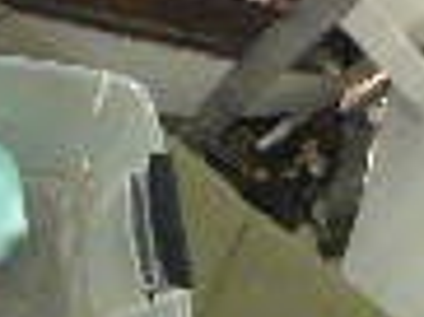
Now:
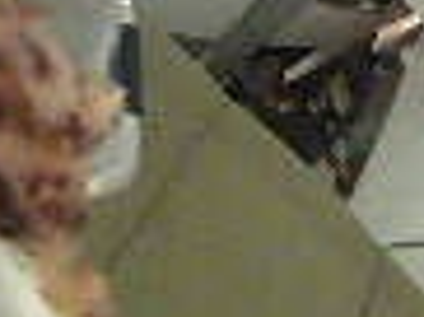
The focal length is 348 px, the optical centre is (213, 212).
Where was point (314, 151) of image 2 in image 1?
[292, 217]
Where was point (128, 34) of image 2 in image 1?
[161, 168]
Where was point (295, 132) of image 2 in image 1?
[269, 198]
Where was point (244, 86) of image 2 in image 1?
[223, 160]
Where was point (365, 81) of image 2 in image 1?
[336, 142]
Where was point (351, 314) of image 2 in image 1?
out of view
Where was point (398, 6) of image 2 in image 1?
[365, 67]
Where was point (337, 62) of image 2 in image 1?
[307, 126]
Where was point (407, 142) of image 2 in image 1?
[391, 200]
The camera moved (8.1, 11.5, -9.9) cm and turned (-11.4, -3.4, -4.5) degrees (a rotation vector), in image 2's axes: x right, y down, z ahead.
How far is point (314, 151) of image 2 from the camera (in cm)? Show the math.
Same point in image 1: (292, 217)
Lens distortion: small
With the camera's turn undone = (292, 217) rotated by (11.4, 3.4, 4.5) degrees = (318, 154)
Parallax in x = 318 - 314 = 4 px, too small to triangulate
Depth by eye ≈ 506.2 cm
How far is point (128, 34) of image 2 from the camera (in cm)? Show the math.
Same point in image 1: (161, 168)
Lens distortion: too large to triangulate
Depth by eye ≈ 39.1 cm
